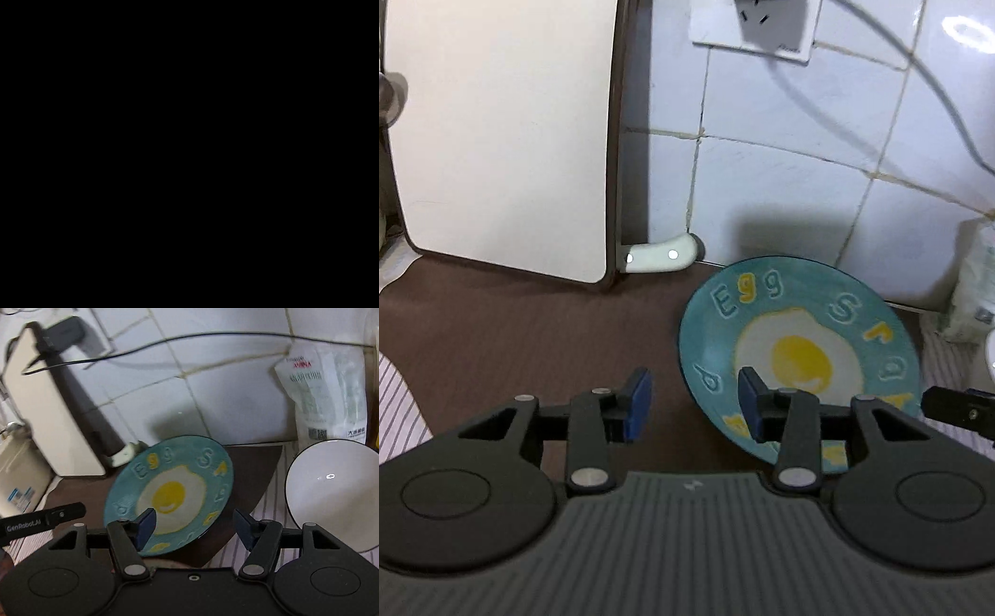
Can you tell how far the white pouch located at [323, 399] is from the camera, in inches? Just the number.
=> 7.0
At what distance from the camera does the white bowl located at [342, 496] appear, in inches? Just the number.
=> 6.8
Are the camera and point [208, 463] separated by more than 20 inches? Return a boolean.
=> False
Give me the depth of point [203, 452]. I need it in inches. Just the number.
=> 12.0
